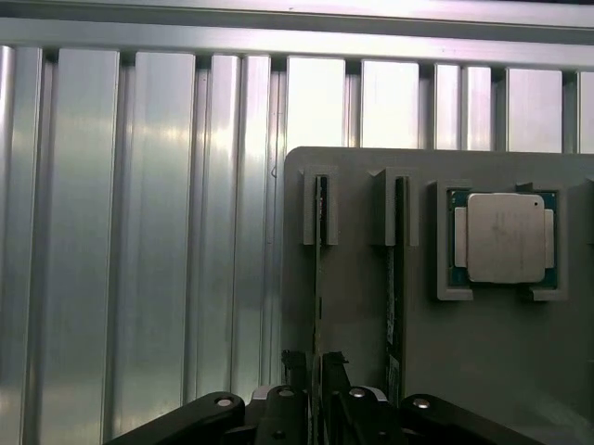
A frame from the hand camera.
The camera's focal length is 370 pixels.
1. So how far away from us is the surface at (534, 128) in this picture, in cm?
19.6
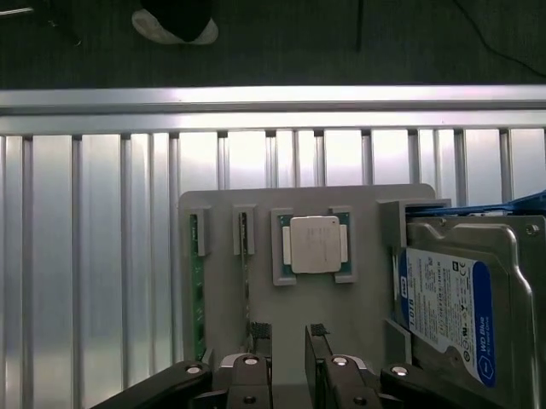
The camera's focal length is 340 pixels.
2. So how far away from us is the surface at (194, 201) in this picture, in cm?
26.8
